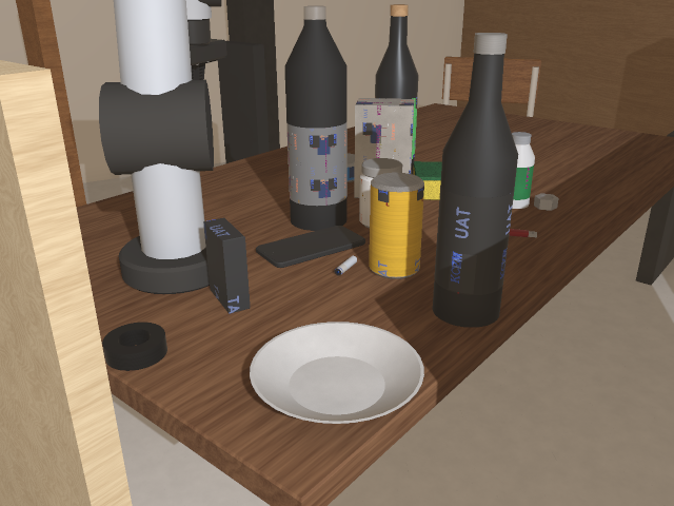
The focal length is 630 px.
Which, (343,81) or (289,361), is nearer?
(289,361)

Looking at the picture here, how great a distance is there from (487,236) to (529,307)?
150 mm

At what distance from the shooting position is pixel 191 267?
0.75 metres

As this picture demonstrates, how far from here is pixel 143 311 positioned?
2.375 ft

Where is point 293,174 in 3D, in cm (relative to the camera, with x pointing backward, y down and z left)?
(-92.4, -11.5, 6.4)

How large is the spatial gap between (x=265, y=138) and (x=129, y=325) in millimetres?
1433

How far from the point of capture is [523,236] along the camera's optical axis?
91.4 centimetres

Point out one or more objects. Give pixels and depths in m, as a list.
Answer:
- nut [546,201]: 1.012 m
- box [226,265]: 0.693 m
- bottle [316,127]: 0.877 m

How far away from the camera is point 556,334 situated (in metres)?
2.29

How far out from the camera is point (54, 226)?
0.25 meters

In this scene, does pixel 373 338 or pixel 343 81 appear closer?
pixel 373 338

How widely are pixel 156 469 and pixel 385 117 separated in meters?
1.19

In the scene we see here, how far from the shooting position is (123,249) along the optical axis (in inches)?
31.43

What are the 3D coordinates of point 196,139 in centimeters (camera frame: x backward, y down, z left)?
(-70.3, -12.7, 15.7)

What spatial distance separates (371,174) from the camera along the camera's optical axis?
910 millimetres

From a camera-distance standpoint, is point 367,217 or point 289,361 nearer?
point 289,361

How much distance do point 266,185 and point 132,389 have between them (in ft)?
1.99

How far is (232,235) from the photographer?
693mm
